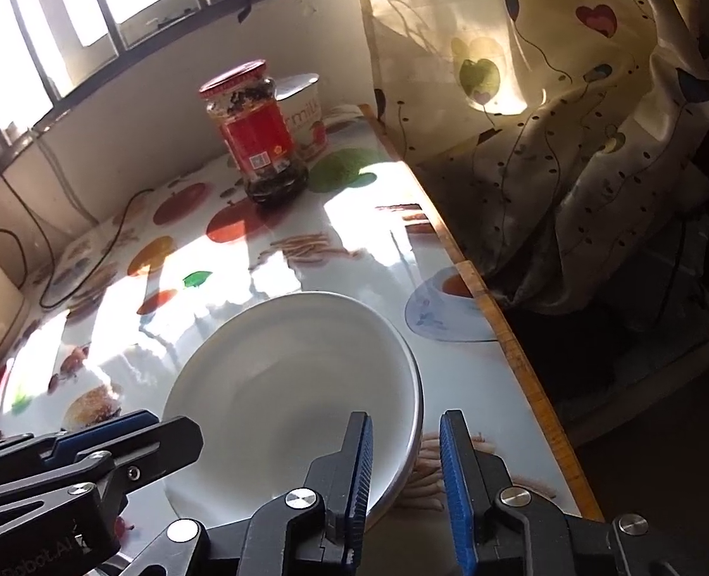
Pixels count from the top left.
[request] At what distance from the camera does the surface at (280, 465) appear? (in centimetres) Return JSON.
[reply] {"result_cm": 15.9}
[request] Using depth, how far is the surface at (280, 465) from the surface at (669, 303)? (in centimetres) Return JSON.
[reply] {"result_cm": 53.1}
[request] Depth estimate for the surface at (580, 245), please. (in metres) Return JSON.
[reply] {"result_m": 0.365}
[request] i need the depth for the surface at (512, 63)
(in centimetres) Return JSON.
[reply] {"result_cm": 31.5}
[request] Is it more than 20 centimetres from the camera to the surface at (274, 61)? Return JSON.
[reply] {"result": true}
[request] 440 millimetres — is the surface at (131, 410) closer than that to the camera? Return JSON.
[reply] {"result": true}
